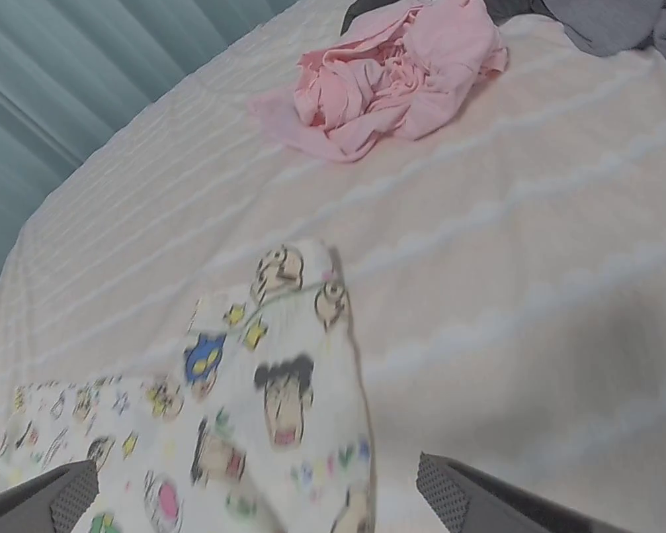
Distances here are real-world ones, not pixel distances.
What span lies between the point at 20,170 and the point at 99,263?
1156 millimetres

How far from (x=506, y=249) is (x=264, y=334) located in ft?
0.568

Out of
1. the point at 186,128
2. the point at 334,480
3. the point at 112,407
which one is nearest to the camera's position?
the point at 334,480

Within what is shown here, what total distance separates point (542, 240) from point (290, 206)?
0.218 m

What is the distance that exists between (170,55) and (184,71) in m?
0.077

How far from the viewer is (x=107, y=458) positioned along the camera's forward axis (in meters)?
0.240

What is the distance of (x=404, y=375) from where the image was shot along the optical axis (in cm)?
20.3

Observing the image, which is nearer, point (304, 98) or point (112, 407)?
point (112, 407)

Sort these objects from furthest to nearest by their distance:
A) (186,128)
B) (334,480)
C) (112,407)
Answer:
(186,128), (112,407), (334,480)

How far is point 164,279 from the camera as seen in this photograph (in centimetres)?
36.2

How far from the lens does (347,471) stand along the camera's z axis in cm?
16.3

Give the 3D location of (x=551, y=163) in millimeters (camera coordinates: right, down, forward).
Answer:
(167, -77, 242)

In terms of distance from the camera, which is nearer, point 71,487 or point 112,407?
point 71,487

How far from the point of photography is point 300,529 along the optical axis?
0.157 m

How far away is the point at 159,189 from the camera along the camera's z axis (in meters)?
0.520

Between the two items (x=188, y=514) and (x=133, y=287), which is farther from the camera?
(x=133, y=287)

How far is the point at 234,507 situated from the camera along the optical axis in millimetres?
172

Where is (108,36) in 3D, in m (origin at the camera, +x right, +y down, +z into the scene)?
(-0.726, -0.836, 0.903)

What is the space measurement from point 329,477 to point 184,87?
1.006 metres

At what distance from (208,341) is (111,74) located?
4.143ft

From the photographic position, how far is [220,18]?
102.3 cm

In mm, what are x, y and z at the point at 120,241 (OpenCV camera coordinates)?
(-342, -47, 485)

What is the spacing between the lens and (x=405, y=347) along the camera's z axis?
0.700 feet
